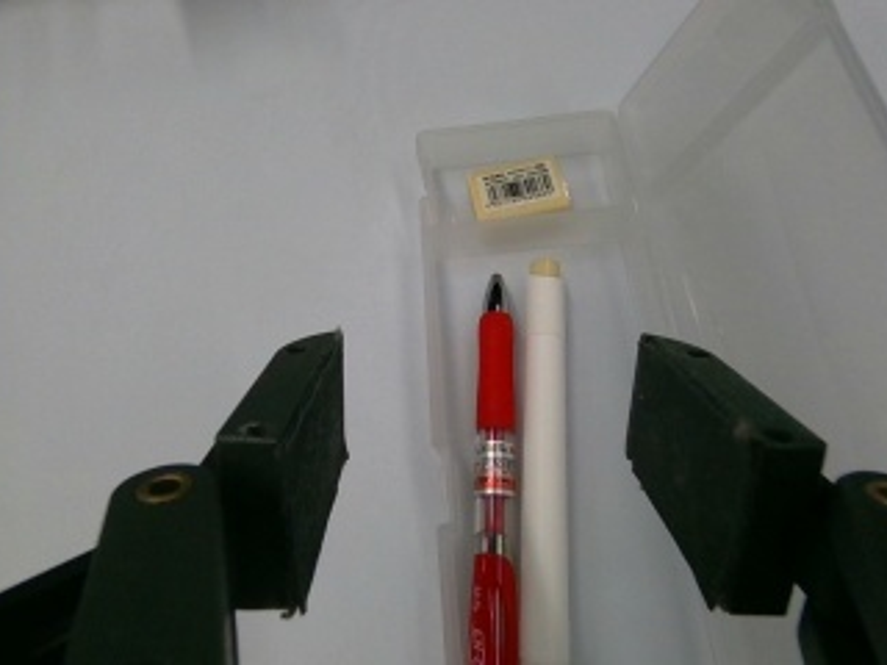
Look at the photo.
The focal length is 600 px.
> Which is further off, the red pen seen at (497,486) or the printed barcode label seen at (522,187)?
The printed barcode label.
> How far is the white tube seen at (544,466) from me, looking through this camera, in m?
Approx. 0.175 metres.
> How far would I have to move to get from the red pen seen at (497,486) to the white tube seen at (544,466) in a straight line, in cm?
Approx. 1.6 centimetres.
